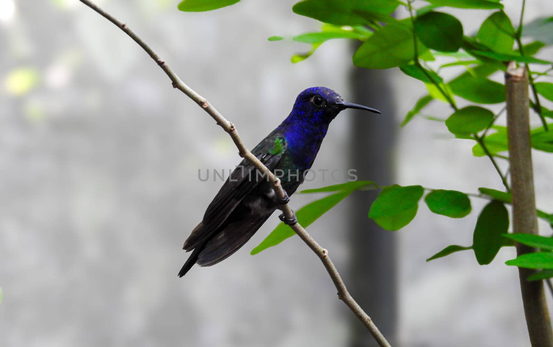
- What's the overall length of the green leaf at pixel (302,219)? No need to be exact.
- 4 cm
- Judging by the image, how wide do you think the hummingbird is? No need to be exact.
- 3 cm
